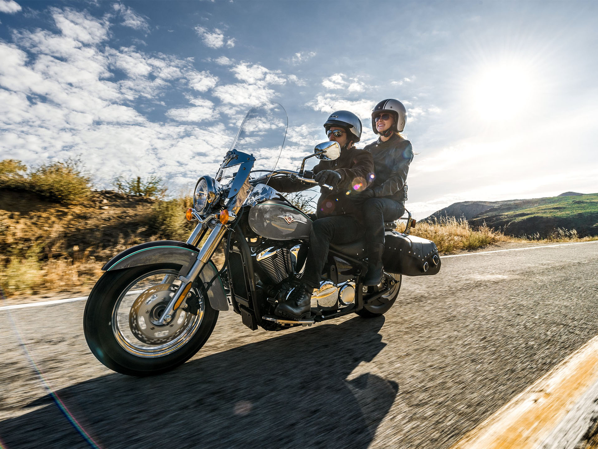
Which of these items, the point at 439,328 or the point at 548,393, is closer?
the point at 548,393

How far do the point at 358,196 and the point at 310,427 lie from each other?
2151 mm

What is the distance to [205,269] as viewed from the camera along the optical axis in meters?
2.30

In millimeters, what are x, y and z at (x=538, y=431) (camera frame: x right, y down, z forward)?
(990, 853, 1389)

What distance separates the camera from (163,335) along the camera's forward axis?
7.10ft

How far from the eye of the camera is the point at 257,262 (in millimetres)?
2514

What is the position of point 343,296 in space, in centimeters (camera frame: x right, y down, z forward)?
(38, 62, 287)

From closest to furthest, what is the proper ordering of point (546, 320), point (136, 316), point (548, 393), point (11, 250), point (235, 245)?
point (548, 393) < point (136, 316) < point (235, 245) < point (546, 320) < point (11, 250)

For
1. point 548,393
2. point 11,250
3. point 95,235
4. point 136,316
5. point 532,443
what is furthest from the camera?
point 95,235

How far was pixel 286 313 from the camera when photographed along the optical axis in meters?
2.44

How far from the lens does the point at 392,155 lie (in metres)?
3.86

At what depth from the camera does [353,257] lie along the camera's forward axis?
306 cm

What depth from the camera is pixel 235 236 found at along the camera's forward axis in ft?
8.08

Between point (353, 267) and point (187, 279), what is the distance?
5.01ft

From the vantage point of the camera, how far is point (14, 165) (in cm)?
677

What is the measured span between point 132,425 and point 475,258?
7.12m

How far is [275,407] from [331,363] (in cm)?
66

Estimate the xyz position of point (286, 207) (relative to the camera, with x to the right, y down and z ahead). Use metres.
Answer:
(-0.10, -0.14, 2.62)

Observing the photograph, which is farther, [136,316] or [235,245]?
[235,245]

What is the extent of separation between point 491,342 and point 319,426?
5.62ft

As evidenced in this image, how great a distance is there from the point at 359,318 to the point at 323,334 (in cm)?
66

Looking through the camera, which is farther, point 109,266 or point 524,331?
point 524,331

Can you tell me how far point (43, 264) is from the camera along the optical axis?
491 cm
